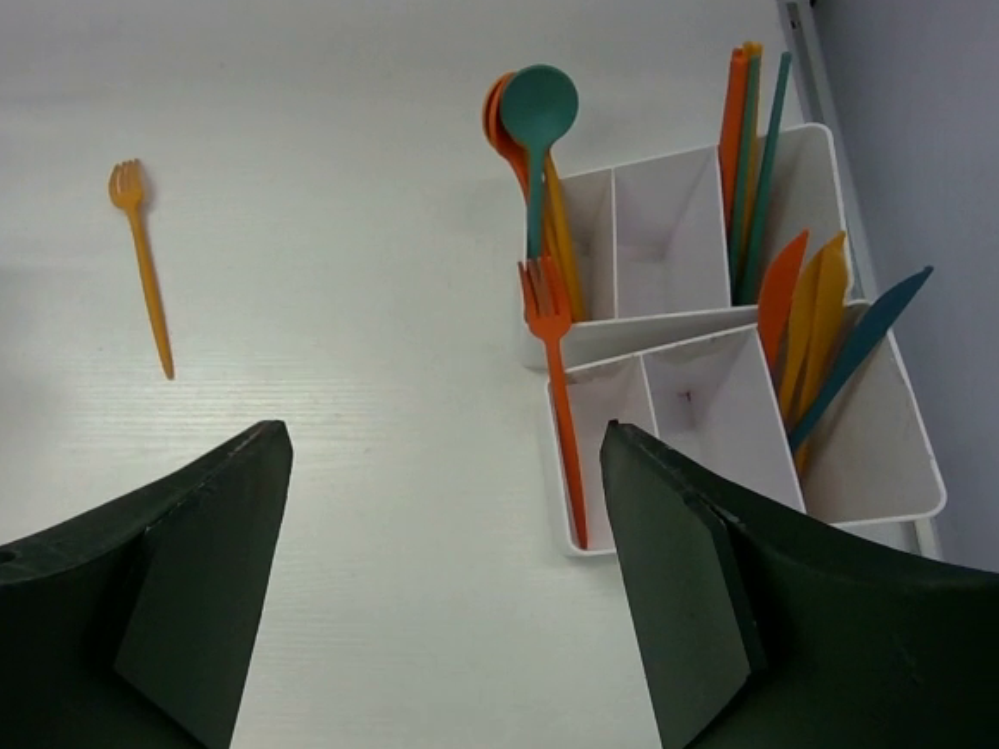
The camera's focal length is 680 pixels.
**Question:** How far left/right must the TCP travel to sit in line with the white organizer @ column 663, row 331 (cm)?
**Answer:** right by 11.1cm

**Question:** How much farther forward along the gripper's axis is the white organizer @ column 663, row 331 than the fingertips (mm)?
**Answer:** approximately 148mm

